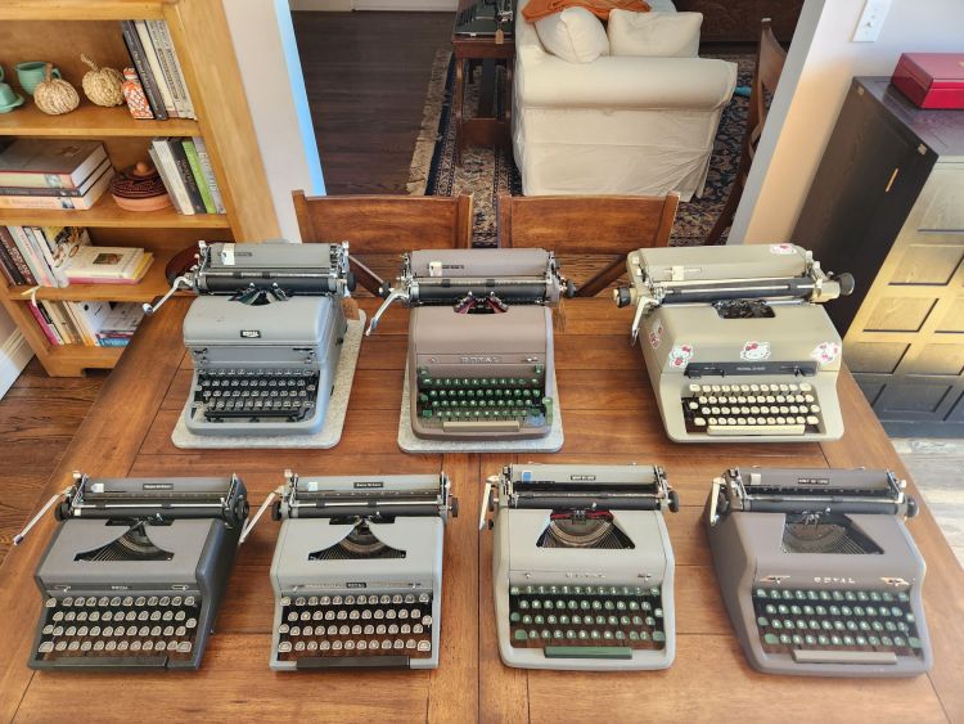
The distance separating pixel 280,188 and the gray typewriter at pixel 738,340 is roughly 1.55m.
The distance from the camera to pixel 537,171 is 3.49m.
Measured from the camera, the patterned area rug is 3.85m away.
Looking through the camera, the gray typewriter at pixel 738,340 is about 1.72m away.
The distance from the typewriter keyboard at pixel 837,625 to the white placemat under typewriter at pixel 292,441 is 1.04m.
Seen from the camera, the typewriter keyboard at pixel 837,625 lies at a depth of 1.44m.
In terms of distance to the camera, between the white placemat under typewriter at pixel 292,441 and the green keyboard key at pixel 588,652 the larger belongs to the white placemat under typewriter.
Taking depth into account, the green keyboard key at pixel 588,652 and the patterned area rug at pixel 504,171 are 2.75m apart.
